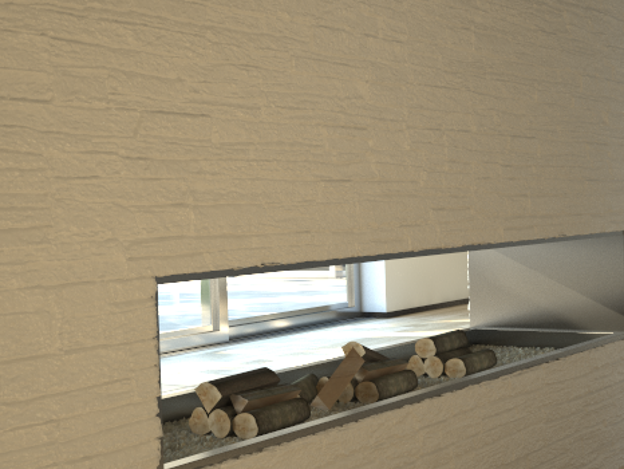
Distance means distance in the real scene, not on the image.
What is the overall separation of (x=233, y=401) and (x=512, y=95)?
1.33m

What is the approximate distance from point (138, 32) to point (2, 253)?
548mm

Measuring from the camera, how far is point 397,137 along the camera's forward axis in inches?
124

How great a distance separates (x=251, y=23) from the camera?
265cm

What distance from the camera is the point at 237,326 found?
30.2 ft

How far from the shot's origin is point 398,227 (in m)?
3.14

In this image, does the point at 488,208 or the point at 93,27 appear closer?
the point at 93,27

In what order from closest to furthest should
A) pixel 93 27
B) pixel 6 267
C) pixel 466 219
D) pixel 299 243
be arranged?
pixel 6 267 → pixel 93 27 → pixel 299 243 → pixel 466 219

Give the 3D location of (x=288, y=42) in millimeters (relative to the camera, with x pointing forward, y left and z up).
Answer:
(2757, 54, 446)

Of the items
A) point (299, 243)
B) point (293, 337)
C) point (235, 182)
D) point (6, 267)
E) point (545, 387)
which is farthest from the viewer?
point (293, 337)

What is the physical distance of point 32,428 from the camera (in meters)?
2.14

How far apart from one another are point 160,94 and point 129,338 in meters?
0.49

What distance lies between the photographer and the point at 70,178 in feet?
7.25

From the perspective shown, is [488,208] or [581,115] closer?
[488,208]

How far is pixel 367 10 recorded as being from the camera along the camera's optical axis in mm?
3029

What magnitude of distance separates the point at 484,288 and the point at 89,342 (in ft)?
9.27

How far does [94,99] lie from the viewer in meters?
2.25

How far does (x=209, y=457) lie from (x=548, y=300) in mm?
2440

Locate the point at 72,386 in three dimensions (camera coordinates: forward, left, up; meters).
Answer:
(2.21, 0.44, -0.28)

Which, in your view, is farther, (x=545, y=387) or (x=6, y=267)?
(x=545, y=387)

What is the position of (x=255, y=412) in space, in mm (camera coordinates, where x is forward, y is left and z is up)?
(3072, 145, -457)

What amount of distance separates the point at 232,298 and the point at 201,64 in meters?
6.78

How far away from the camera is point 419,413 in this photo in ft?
10.5
